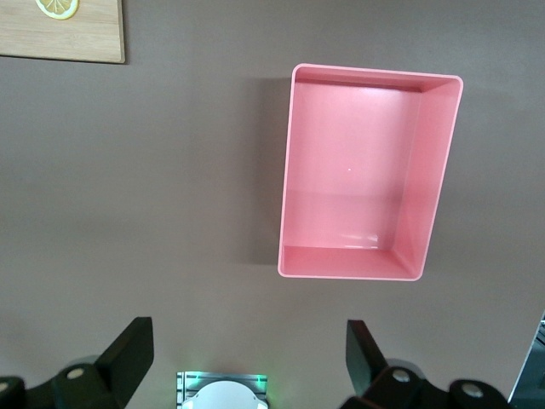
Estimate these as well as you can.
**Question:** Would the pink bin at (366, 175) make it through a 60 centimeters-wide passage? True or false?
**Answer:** true

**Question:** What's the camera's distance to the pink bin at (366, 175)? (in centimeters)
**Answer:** 59.0

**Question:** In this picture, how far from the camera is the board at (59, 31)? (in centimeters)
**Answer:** 48.9

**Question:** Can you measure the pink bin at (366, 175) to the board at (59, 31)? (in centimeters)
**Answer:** 53.9

